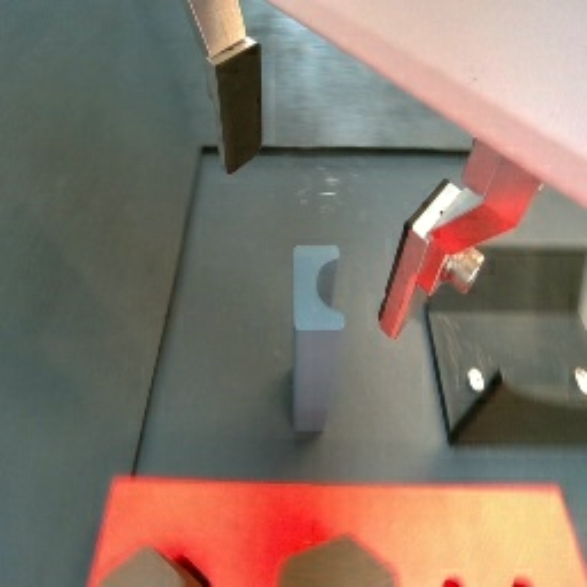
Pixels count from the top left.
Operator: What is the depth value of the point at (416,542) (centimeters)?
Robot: Somewhere near 17.1 cm.
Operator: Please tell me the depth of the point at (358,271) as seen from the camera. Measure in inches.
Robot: The depth is 12.0 in.
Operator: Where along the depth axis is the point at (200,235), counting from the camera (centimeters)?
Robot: It's 32.6 cm away.
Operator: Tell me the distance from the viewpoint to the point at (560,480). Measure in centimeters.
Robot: 23.1 cm.
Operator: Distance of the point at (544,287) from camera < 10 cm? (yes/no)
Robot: No.
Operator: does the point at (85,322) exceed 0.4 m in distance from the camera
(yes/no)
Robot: No.
